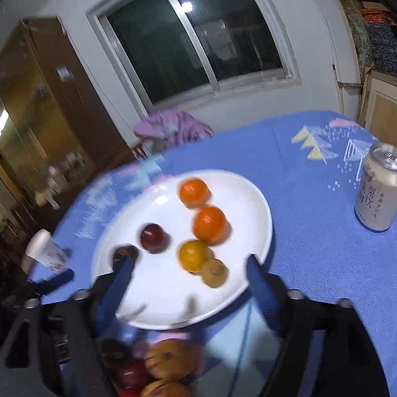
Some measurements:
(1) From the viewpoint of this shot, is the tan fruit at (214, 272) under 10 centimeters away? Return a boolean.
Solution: false
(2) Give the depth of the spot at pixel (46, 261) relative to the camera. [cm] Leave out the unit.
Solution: 27.8
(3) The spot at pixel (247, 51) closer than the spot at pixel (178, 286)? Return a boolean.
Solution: false
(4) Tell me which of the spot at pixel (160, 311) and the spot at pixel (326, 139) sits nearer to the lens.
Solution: spot at pixel (160, 311)
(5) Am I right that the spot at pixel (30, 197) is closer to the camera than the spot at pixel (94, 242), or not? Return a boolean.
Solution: false
